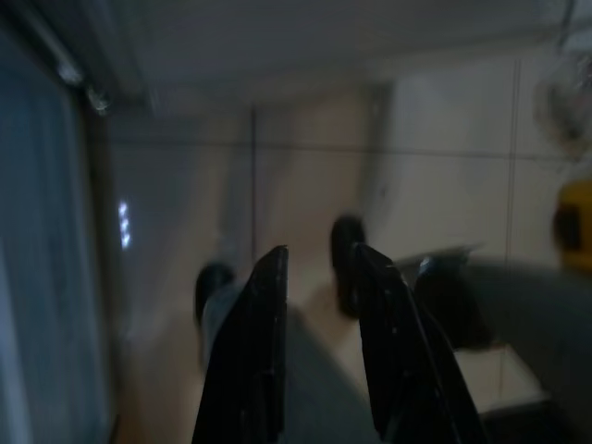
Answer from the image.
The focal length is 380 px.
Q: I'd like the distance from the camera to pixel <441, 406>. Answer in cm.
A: 6.4 centimeters
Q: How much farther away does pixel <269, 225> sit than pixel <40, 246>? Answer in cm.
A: 18.7 centimeters
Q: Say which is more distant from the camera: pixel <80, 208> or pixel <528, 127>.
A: Pixel <528, 127>
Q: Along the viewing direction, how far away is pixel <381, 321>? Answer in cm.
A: 8.2 centimeters
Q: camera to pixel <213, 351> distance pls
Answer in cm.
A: 7.5 centimeters
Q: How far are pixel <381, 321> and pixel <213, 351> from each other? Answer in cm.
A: 3.6 centimeters
